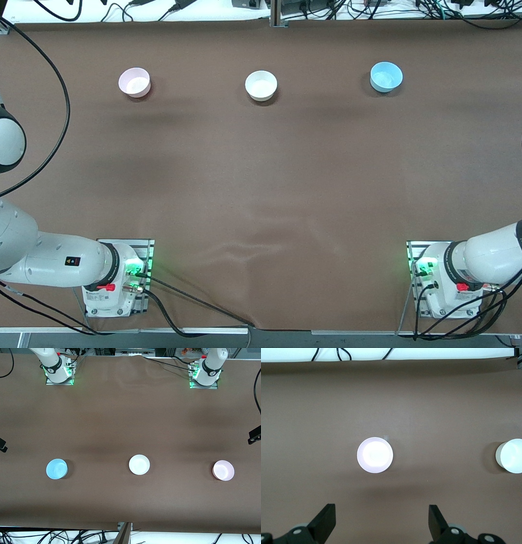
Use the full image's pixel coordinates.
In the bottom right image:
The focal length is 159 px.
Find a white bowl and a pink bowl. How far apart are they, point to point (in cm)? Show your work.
White bowl: at (510, 455), depth: about 54.4 cm
Pink bowl: at (375, 454), depth: about 56.8 cm
Difference across the image: about 47.2 cm
Depth difference = 56.8 - 54.4 = 2.4 cm
Straight-line distance = sqrt(difference across the image^2 + depth difference^2) = sqrt(47.2^2 + 2.4^2) = 47.3 cm
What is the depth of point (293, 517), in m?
0.571
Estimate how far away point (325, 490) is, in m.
0.571
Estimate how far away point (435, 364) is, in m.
0.558
